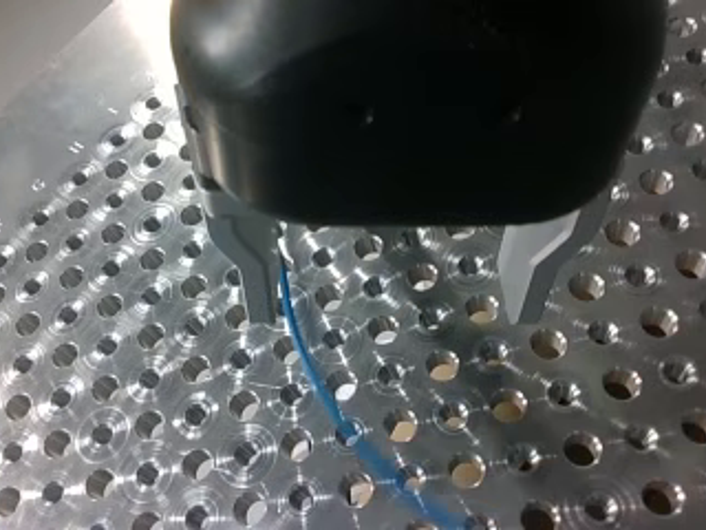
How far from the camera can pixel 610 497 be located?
0.158 m

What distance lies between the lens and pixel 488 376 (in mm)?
178

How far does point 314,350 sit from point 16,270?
11.3 cm

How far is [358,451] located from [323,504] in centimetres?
1.6

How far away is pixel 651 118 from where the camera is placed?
0.207m

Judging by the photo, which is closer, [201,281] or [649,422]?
[649,422]

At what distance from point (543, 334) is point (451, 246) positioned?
0.038m

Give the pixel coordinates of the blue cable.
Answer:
(307, 365)

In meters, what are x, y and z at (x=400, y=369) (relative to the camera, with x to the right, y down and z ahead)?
(0.013, 0.029, 0.184)

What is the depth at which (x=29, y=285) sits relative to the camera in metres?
0.224

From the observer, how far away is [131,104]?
258 mm

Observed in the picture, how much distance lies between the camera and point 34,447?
0.195 metres

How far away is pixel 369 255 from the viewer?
0.205 meters

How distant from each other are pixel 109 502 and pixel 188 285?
0.068 m

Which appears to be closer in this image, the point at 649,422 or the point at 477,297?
the point at 649,422

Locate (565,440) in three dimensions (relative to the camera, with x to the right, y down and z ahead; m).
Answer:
(0.053, 0.044, 0.167)

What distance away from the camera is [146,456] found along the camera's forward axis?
0.186 meters

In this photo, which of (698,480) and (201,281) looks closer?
(698,480)
